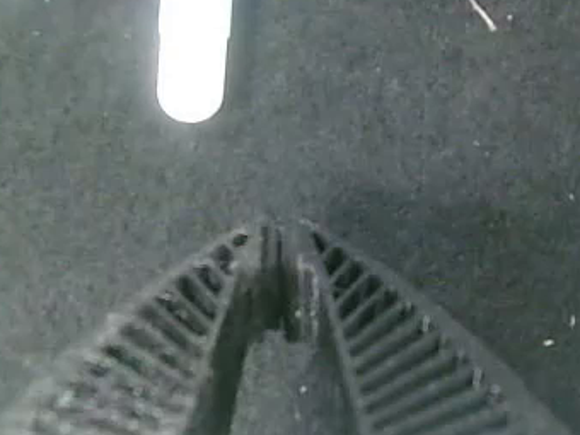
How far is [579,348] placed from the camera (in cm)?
14.0

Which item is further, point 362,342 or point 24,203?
point 24,203

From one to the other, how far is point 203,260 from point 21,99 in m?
0.059

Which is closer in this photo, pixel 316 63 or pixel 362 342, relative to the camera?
pixel 362 342

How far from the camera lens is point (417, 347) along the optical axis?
99 mm

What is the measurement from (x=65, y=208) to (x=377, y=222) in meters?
0.059

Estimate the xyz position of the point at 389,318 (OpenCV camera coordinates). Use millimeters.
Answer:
(13, 13, 105)

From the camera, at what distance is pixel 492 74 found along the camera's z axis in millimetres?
139

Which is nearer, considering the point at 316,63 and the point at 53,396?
the point at 53,396

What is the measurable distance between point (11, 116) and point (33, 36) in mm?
16

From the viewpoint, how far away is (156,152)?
14.7cm

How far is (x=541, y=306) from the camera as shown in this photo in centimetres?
14.0

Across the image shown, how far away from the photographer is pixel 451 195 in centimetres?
14.1

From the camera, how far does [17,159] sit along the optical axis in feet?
0.493

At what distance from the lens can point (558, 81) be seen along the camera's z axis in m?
0.138

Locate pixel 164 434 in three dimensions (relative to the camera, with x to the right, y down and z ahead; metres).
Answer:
(-0.014, 0.023, 0.088)

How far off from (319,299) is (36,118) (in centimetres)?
7.2

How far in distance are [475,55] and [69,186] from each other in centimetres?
8.0

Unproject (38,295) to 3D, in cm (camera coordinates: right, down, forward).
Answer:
(-4.7, 1.4, 15.1)

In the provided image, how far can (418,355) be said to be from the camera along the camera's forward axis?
3.90 inches
